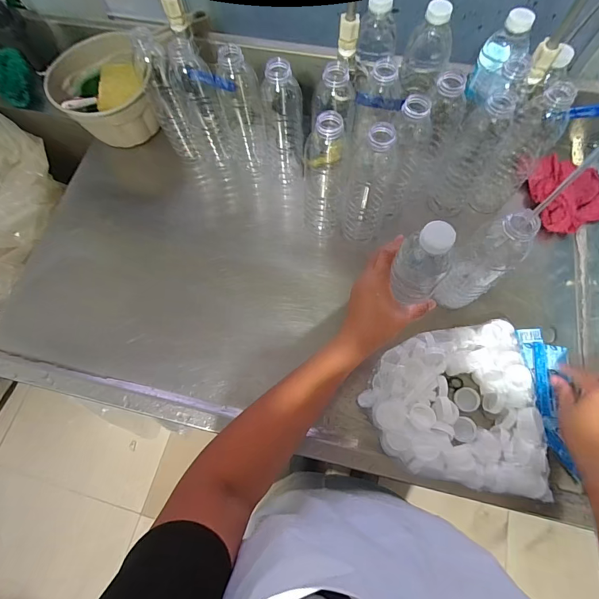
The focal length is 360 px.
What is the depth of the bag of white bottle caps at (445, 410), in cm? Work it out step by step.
Endpoints: (358, 405), (536, 406)
Actual size ≈ 23.4 cm
Size in the image = √((536 − 358)² + (406 − 405)²) = 178 px
Distance from the camera = focal length × actual size / size in the image = 360 × 23.4 / 178 = 47.3 cm
